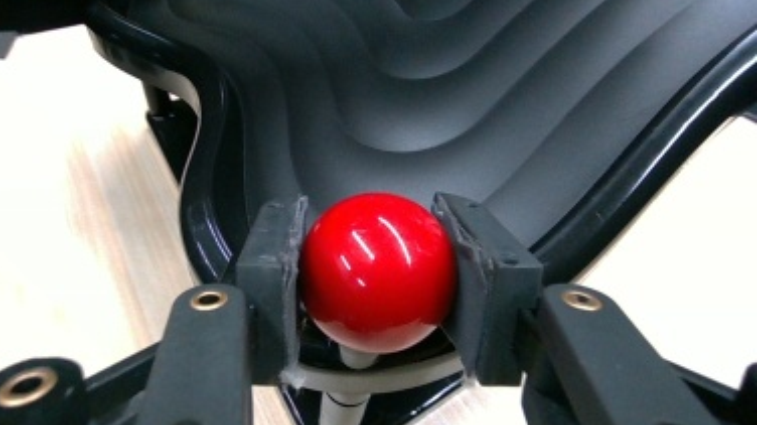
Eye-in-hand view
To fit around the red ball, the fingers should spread 29 mm.
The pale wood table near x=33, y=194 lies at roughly 276 mm from the camera.
